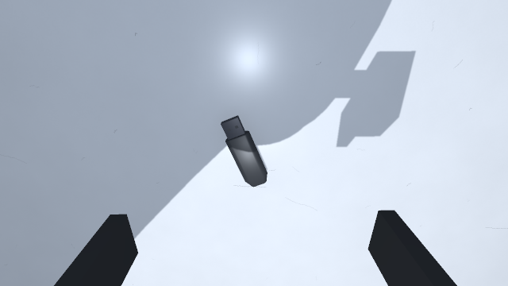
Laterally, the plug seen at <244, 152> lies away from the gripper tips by 5 mm left.
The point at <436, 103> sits 143 mm from the gripper's fingertips.
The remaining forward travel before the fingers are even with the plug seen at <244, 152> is 63 mm.
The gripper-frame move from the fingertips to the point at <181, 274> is 64 mm left, 120 mm down and 68 mm forward.
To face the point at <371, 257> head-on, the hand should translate 105 mm right and 103 mm down.
